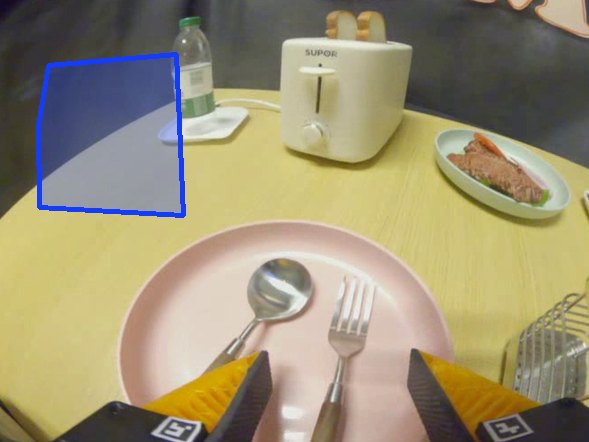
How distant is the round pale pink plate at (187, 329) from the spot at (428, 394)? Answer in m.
About 0.162 m apart.
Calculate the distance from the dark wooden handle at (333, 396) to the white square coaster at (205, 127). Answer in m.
Straight line: 0.458 m.
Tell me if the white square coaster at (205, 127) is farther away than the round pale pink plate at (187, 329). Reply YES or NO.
YES.
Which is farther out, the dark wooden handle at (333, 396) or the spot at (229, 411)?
I think the dark wooden handle at (333, 396).
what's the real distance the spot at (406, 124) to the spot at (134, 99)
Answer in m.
I'd say 0.803 m.
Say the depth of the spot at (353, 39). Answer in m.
Approximately 0.312 m.
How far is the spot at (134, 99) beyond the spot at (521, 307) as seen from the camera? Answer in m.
By about 0.567 m.
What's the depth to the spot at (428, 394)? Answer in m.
About 0.093 m.
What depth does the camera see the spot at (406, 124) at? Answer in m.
Its depth is about 0.463 m.
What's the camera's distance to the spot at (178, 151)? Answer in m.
The spot at (178, 151) sits about 0.419 m away.
